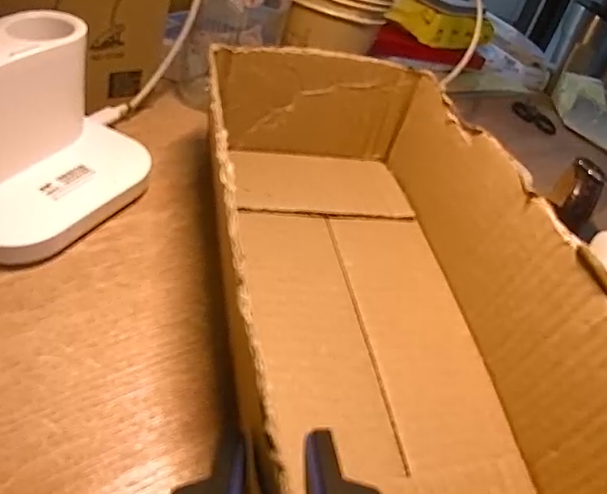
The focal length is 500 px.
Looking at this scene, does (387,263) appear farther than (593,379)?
Yes

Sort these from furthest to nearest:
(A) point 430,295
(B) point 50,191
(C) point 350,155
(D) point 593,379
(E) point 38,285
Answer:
(C) point 350,155
(A) point 430,295
(B) point 50,191
(E) point 38,285
(D) point 593,379

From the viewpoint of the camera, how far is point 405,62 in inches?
18.63

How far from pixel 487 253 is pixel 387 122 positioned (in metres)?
0.109

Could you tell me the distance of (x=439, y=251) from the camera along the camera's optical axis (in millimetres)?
247

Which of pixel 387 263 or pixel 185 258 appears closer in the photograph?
pixel 185 258

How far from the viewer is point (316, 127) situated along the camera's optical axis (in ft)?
0.916

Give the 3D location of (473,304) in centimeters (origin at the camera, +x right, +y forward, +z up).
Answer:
(7.8, 21.8, -2.5)

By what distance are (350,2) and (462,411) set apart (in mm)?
249

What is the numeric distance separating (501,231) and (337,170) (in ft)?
0.356

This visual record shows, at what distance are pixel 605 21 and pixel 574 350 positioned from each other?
2.032 ft

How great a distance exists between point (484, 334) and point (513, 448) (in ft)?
0.172

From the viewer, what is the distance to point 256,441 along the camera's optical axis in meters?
0.113

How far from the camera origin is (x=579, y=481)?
145mm

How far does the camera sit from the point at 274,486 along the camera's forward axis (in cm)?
9.5

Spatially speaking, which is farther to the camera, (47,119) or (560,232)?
(47,119)

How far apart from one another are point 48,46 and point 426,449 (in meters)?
0.225

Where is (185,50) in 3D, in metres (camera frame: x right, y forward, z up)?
(-0.072, 0.292, 0.127)

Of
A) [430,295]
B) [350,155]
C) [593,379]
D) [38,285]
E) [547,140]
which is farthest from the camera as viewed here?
[547,140]

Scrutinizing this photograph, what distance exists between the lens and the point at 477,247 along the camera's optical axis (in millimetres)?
221

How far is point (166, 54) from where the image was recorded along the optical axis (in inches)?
11.29

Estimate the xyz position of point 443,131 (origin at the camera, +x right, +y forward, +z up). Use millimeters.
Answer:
(73, 250, 62)

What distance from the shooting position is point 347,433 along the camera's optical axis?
16.4cm
